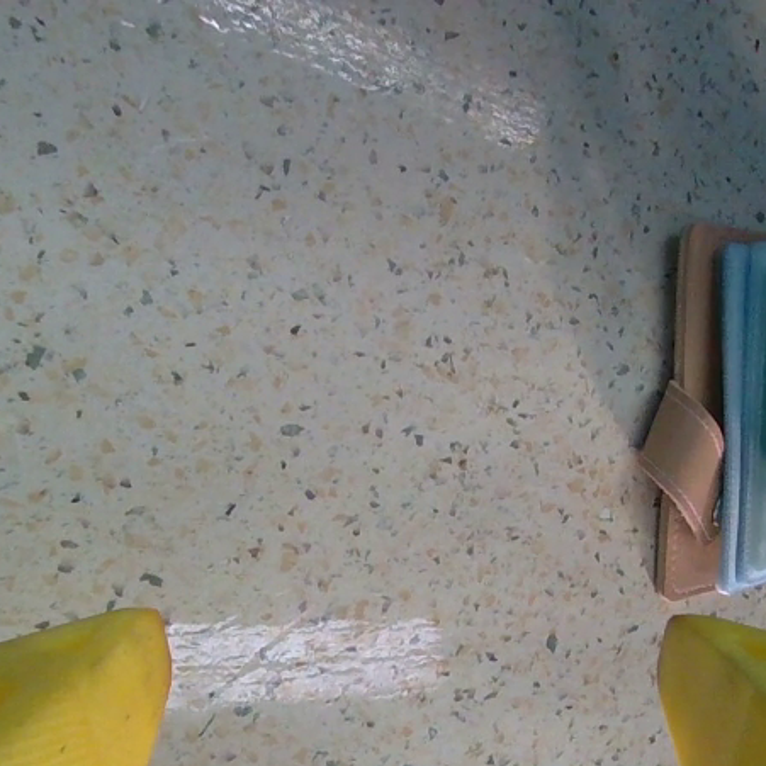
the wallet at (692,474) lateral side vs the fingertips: right
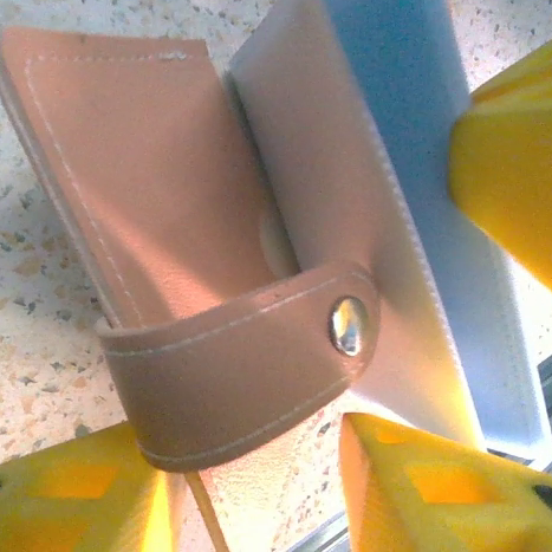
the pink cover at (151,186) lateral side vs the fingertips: left
